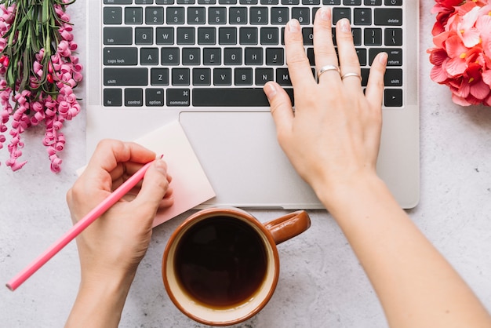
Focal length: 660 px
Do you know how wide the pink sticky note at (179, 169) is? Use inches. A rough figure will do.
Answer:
About 3 in.
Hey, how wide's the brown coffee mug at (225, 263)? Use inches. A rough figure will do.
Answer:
About 4 in.
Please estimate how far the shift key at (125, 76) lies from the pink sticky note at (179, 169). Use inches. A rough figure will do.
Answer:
About 4 in.
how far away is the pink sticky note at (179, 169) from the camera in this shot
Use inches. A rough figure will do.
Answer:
About 24 in.
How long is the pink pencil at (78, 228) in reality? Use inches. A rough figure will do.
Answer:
About 6 in.
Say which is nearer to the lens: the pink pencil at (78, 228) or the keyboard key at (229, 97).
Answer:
The pink pencil.
